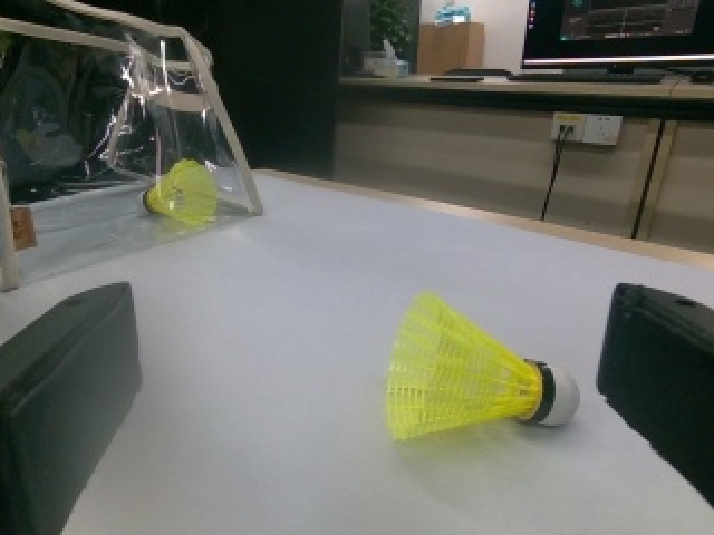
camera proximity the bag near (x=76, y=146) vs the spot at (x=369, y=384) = spot at (x=369, y=384)
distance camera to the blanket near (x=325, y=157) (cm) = Not in view
